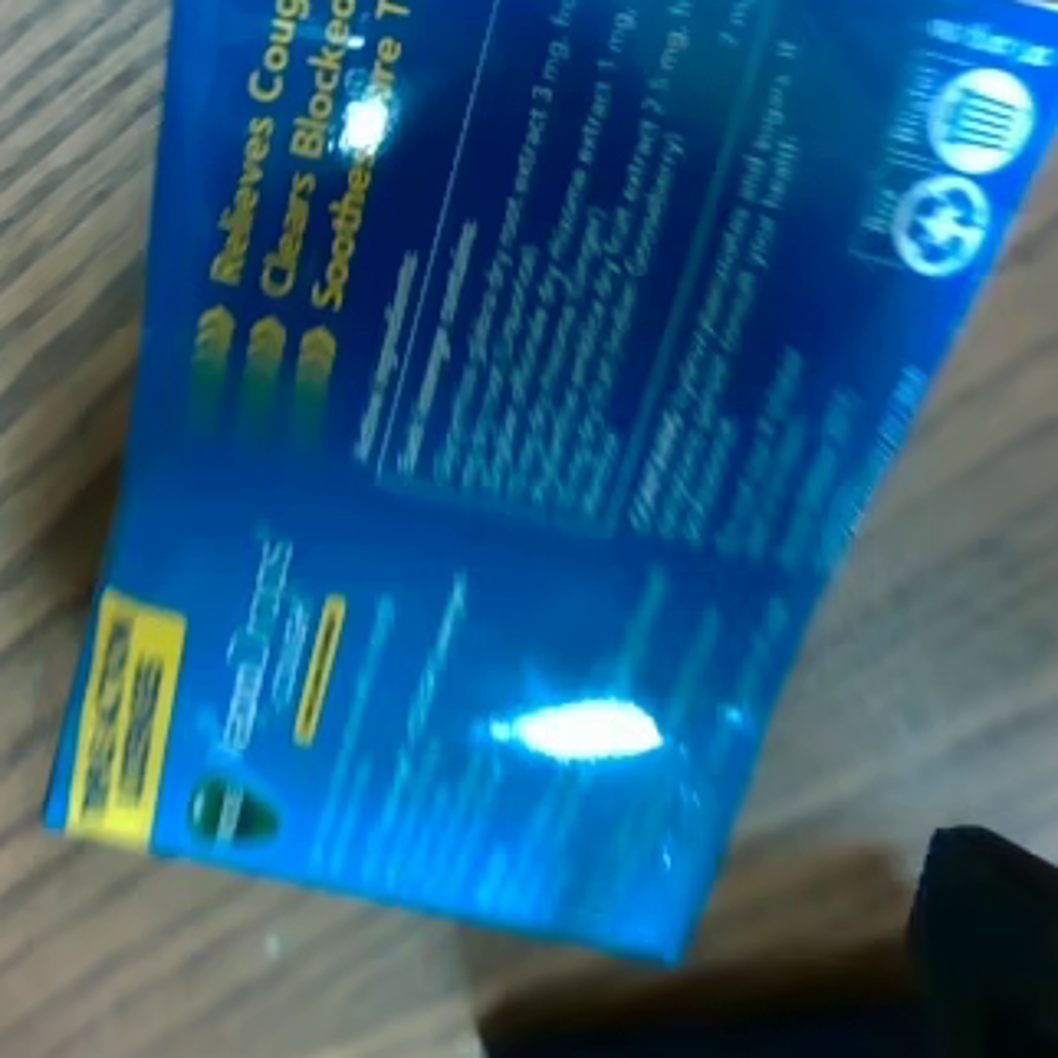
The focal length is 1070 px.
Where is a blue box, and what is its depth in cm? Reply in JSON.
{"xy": [602, 159], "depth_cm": 9.6}
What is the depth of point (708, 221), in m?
0.098
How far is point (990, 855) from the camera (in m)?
0.083
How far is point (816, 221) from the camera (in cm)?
9.8
